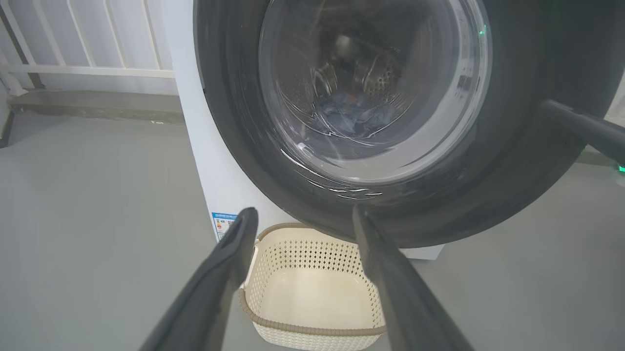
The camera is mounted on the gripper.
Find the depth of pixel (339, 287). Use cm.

54.4

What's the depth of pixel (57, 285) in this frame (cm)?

48.7

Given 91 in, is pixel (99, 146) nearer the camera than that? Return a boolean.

true

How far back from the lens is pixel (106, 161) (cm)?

85.0

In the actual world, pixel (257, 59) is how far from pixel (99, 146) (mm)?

970

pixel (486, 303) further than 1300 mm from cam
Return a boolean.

false

